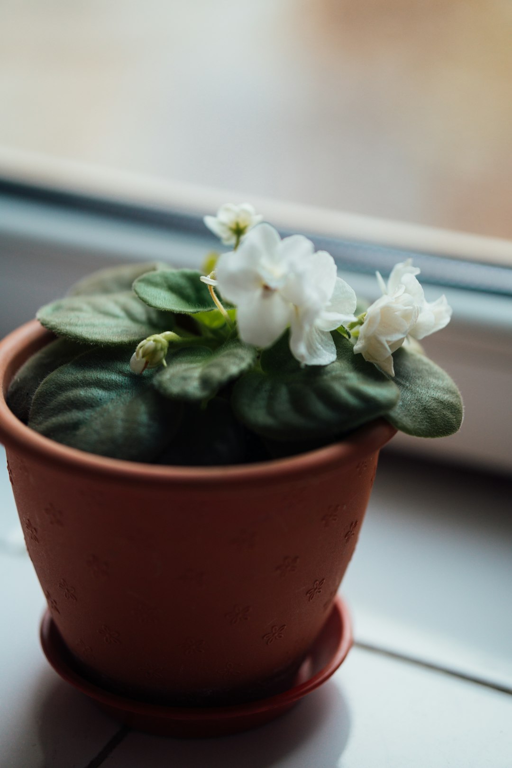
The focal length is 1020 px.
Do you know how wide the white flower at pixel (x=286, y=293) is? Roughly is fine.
0.04 metres
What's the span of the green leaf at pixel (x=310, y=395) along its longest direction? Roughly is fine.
0.05 metres
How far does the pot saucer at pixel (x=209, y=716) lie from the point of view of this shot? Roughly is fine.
0.35 metres
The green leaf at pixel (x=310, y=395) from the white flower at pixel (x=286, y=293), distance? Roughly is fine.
0.03 metres
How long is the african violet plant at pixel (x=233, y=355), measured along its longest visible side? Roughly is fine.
0.14 metres
